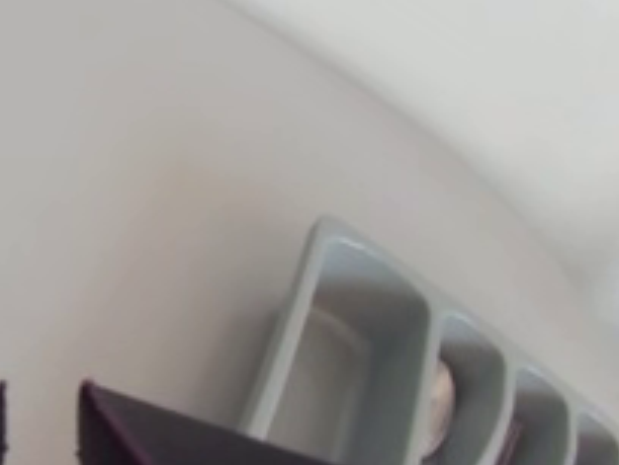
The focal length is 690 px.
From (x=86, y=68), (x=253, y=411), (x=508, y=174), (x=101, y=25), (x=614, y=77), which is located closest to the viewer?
(x=253, y=411)

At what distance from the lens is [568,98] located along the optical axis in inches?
24.93

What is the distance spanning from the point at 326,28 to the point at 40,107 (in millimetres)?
320

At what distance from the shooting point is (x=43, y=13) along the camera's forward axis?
1.527 ft

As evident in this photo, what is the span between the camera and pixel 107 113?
0.43m

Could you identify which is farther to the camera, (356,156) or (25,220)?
(356,156)

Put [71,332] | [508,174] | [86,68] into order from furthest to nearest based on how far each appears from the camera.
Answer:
[508,174] → [86,68] → [71,332]

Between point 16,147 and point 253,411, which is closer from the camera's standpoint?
point 253,411

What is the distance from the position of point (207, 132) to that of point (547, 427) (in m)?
0.31

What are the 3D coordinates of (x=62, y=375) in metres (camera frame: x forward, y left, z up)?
(0.305, 0.114, -0.068)

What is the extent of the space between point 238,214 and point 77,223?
0.11 meters

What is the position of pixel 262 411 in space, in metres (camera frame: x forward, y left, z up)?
(0.291, 0.018, -0.076)

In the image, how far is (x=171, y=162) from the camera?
1.434ft

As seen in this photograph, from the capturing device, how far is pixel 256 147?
0.50m

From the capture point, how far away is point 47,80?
1.385ft

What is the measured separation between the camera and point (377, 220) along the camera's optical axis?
1.726 feet

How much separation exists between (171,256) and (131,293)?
0.131 ft

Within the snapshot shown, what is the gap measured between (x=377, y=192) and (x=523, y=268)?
0.564 ft

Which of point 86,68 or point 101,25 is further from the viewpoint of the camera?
point 101,25

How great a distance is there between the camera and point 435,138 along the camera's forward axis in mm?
673

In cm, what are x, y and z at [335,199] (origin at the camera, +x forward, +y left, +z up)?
(51.2, -2.0, 2.4)

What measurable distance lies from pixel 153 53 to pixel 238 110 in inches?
3.08

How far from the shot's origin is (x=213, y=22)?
581 mm
